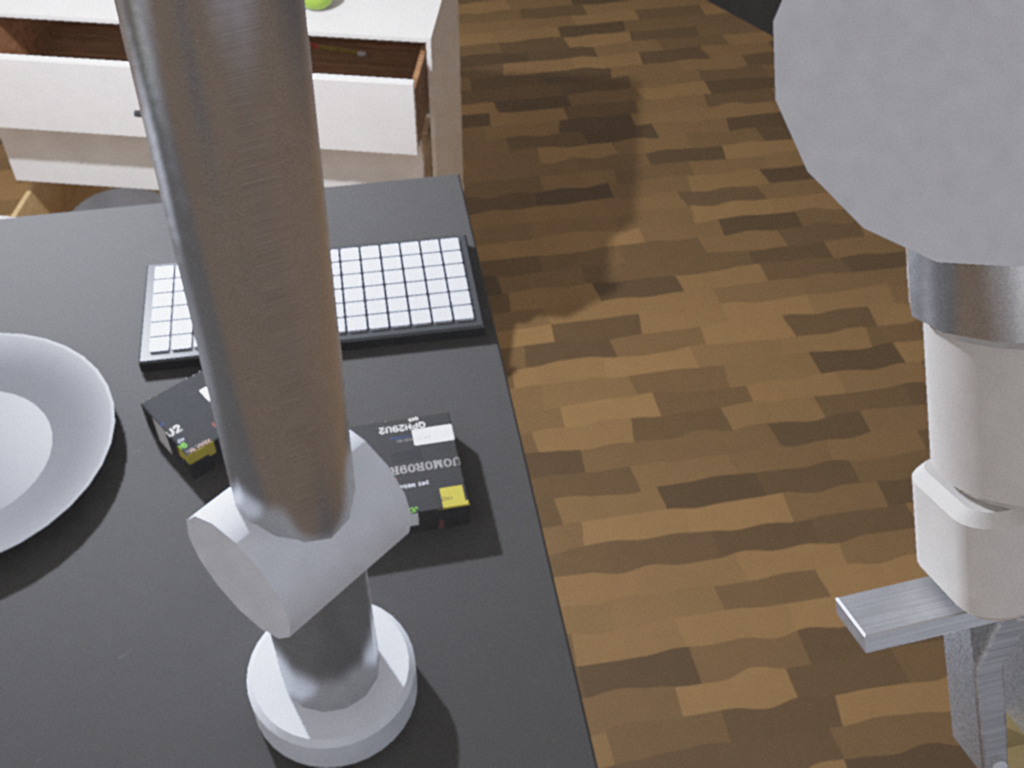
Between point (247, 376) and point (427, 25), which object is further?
point (427, 25)

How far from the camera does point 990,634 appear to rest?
31.1cm

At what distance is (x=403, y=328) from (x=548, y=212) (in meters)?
1.649

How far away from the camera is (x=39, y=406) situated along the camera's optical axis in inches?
37.77

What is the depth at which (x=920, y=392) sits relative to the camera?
2.242 metres

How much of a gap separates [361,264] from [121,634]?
1.346ft

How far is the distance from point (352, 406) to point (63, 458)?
233 mm

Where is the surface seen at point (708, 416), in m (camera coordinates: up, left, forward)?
(-0.062, -0.377, 2.194)

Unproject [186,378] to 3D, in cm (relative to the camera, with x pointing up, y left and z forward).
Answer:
(0.5, 28.1, 98.9)

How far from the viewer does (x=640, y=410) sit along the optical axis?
220.3 cm

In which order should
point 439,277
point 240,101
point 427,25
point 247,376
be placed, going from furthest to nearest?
1. point 427,25
2. point 439,277
3. point 247,376
4. point 240,101

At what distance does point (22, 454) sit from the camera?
924mm

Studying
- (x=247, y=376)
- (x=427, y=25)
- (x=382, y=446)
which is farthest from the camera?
(x=427, y=25)

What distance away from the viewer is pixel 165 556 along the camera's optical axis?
863 millimetres

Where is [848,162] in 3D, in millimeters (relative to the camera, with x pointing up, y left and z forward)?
(51, -78, 265)

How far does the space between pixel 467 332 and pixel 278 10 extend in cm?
63.8

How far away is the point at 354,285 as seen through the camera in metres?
1.047

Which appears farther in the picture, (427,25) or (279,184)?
(427,25)

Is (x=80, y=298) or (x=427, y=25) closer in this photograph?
(x=80, y=298)

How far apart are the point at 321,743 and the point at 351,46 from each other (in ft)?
5.101

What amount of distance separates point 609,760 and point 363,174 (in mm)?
1012

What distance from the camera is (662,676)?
5.960 feet

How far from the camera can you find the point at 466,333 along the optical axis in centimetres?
102.0
